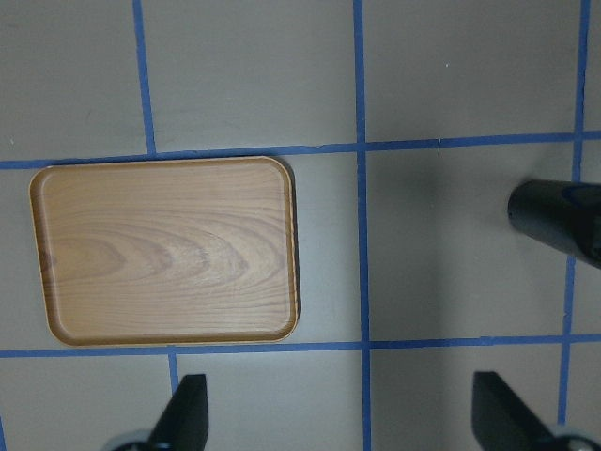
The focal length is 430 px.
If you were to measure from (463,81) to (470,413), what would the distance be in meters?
0.40

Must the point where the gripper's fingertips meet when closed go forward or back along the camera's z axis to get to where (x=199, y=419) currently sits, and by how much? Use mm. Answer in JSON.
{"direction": "back", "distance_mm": 23}

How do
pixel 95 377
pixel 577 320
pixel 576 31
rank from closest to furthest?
pixel 576 31
pixel 577 320
pixel 95 377

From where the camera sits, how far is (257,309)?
1.738 feet

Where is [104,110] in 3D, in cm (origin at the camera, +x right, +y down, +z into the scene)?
(-23.0, -13.2, 50.0)

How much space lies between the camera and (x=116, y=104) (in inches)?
19.61

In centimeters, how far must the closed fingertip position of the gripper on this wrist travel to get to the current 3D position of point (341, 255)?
35.8

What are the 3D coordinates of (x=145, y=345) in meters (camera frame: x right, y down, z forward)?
(-0.198, 0.150, 0.539)

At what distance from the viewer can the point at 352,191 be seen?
1.654ft

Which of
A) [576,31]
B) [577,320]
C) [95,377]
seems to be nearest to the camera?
[576,31]

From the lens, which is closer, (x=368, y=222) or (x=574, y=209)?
(x=574, y=209)

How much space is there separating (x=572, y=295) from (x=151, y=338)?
51.3cm

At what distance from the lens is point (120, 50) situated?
1.601 ft

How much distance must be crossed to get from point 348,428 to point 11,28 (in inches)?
24.51

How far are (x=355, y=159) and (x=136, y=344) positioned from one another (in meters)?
0.35

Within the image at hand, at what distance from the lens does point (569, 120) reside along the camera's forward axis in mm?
482

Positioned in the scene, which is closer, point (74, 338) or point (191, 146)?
point (191, 146)

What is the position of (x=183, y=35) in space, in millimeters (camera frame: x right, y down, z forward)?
(-135, -211, 483)

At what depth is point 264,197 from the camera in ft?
1.67

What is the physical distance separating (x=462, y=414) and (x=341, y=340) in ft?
0.59

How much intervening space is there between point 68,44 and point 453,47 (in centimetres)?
43.0

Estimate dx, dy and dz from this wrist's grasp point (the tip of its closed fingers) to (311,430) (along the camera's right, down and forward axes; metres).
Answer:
(-0.003, 0.205, 0.395)

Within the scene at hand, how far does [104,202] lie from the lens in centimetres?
51.6

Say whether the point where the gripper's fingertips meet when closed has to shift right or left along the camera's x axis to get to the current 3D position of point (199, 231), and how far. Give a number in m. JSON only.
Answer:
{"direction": "left", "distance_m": 0.137}

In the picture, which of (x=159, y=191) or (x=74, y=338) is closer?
(x=159, y=191)

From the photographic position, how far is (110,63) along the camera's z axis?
491 millimetres

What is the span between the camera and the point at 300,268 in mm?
521
